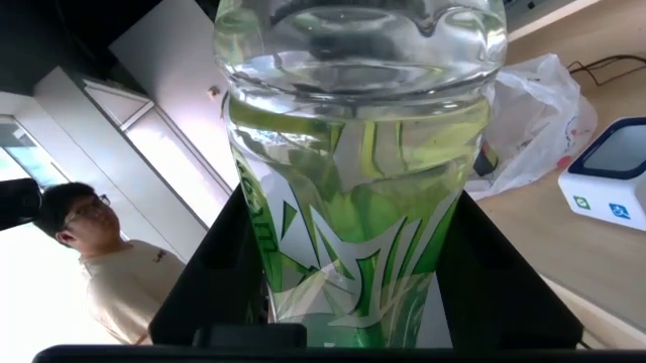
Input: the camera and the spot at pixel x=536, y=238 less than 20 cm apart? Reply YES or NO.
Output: NO.
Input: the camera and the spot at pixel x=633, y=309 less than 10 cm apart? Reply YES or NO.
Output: NO.
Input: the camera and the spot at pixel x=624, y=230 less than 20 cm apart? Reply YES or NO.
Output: NO.
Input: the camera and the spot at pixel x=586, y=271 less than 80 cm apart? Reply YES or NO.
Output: YES.
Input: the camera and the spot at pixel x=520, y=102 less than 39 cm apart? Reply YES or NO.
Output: NO.
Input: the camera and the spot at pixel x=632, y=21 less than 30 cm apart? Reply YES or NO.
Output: NO.
